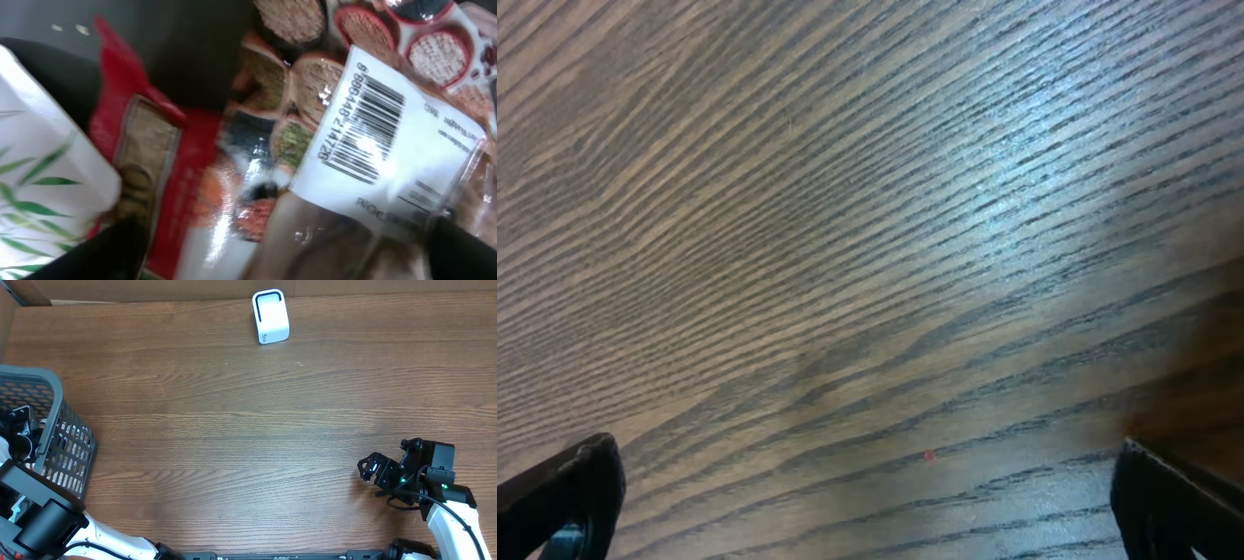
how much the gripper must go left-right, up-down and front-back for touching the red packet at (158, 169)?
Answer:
0.032 m left; 0.021 m up; 0.003 m forward
